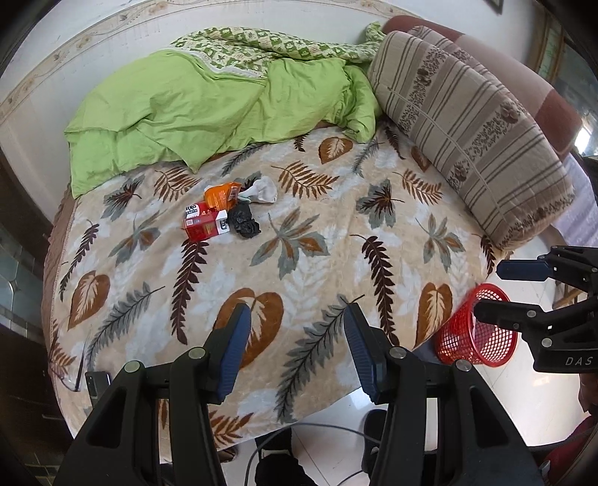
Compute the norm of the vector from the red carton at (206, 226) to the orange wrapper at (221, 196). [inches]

2.6 in

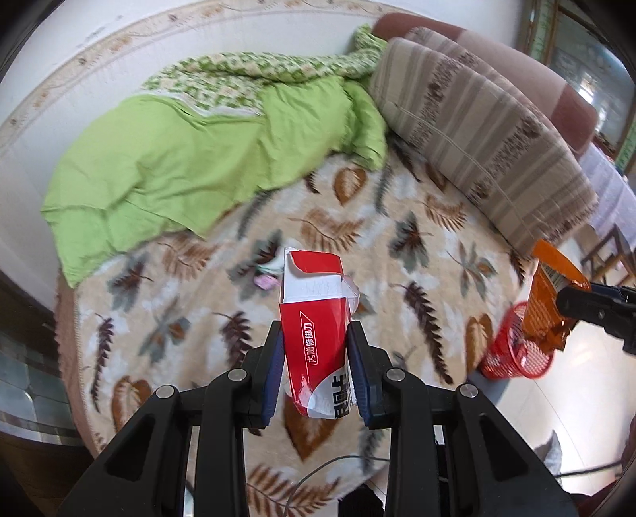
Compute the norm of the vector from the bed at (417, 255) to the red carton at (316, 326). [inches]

19.6 in

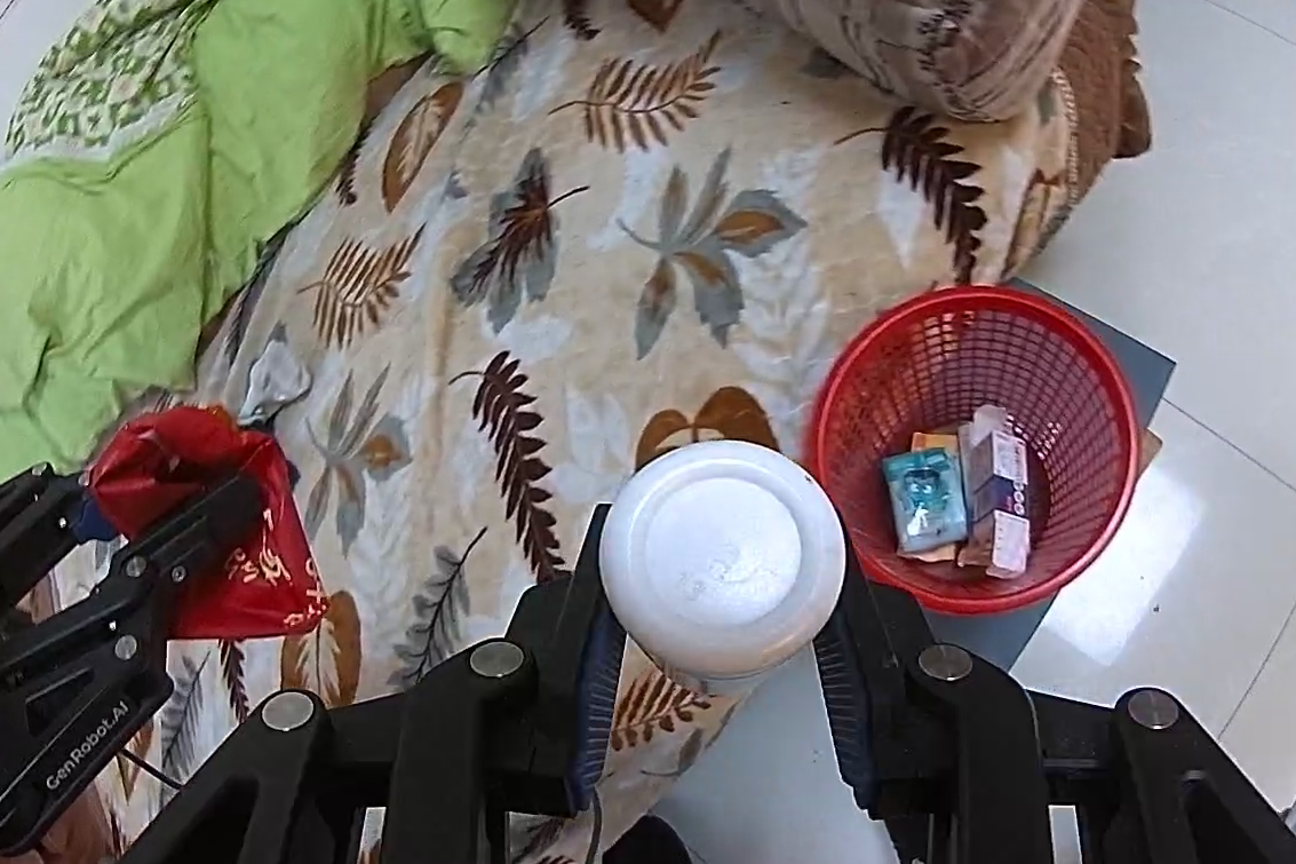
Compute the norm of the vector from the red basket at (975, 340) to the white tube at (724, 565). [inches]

17.5 in

